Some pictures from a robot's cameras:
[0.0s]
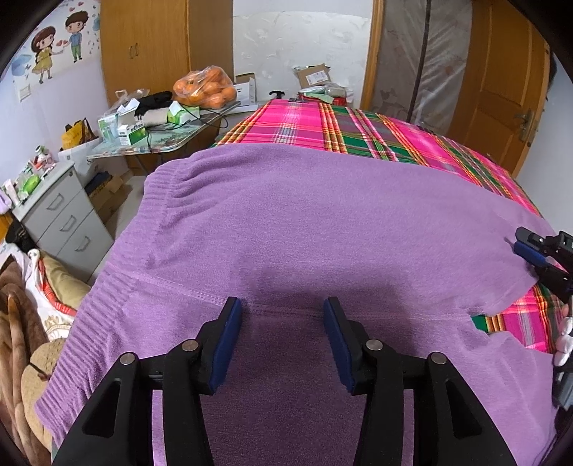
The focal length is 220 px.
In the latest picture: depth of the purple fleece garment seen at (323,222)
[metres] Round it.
0.16 meters from the camera.
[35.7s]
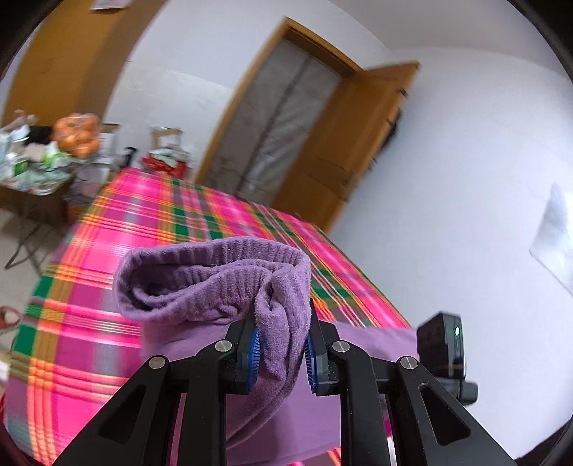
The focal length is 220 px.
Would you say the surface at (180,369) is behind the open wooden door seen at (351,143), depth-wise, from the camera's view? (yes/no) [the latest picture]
no
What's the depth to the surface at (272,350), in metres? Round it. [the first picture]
Maybe 0.10 meters.
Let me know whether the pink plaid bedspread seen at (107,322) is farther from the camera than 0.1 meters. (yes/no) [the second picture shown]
yes
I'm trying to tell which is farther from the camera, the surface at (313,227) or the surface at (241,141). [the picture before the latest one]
My answer is the surface at (241,141).
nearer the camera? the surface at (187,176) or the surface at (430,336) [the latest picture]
It's the surface at (430,336).
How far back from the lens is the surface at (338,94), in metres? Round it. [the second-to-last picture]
Close to 1.09 meters.
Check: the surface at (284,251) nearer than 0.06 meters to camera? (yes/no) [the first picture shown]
no
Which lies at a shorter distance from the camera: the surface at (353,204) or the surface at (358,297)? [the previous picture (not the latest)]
Looks like the surface at (358,297).
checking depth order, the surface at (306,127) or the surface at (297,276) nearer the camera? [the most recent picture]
the surface at (297,276)
